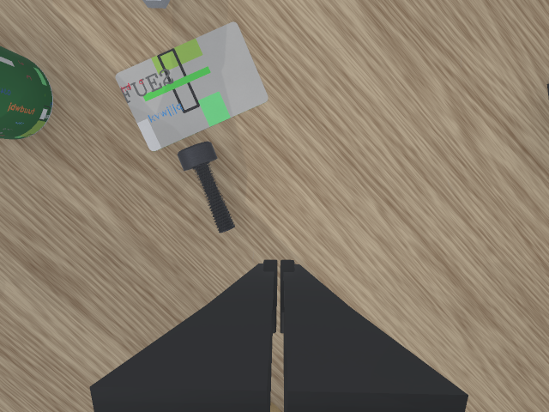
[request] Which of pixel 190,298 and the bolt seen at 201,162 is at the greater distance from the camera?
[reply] pixel 190,298
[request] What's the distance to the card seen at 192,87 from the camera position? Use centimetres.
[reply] 21.5 cm
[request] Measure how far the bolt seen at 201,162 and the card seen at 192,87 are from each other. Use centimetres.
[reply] 5.4 cm
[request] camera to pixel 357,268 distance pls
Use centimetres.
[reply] 23.6 cm
